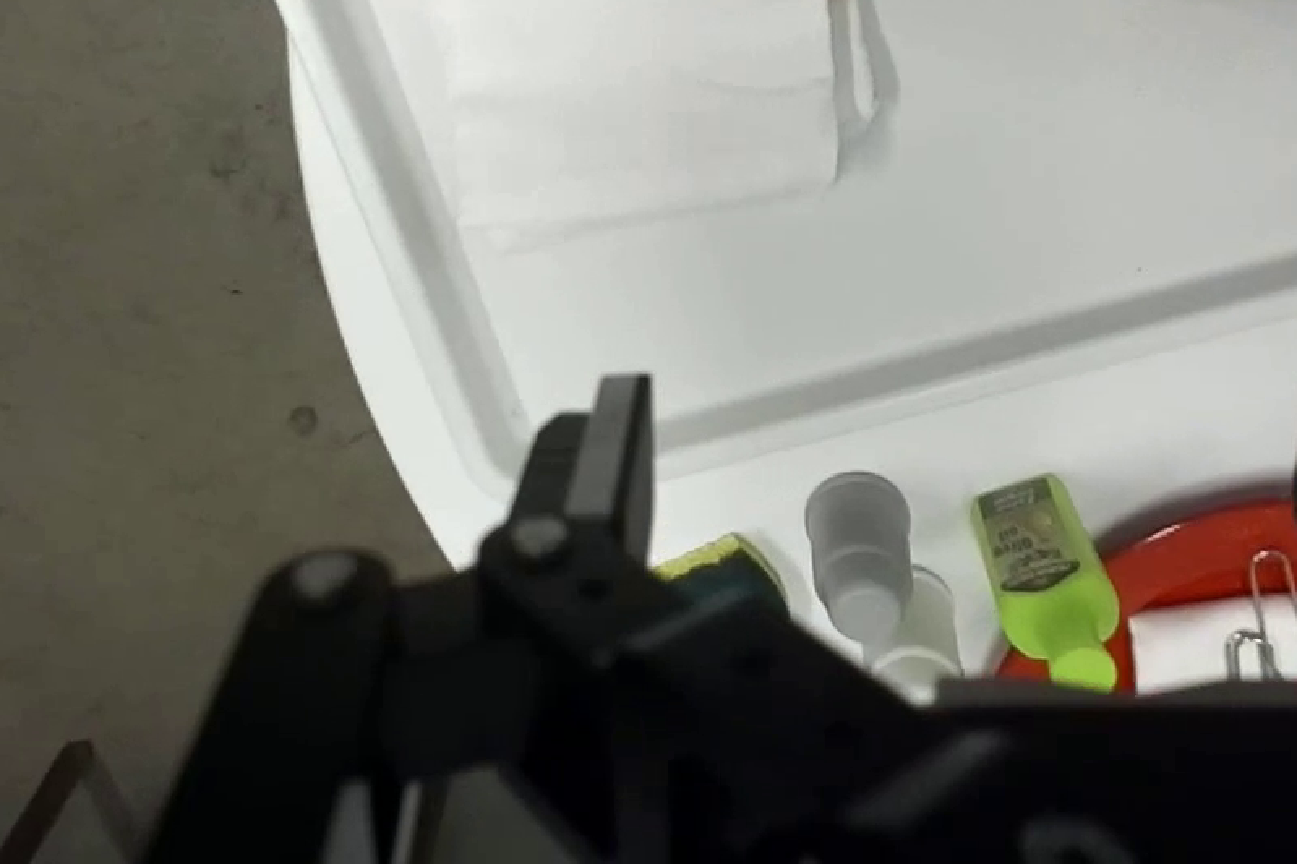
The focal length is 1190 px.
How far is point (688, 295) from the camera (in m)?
0.489
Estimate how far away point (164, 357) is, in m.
1.275
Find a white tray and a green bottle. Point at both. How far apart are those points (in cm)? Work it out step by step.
White tray: pixel (1189, 153), depth ≈ 46.1 cm
Green bottle: pixel (1059, 607), depth ≈ 42.9 cm
Offset in the image plane ≈ 17.7 cm
Depth offset = 46.1 - 42.9 = 3.2 cm
Straight-line distance = √(offset in the image plane² + depth offset²) = √(17.7² + 3.2²) = 18.0 cm
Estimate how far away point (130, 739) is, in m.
1.437
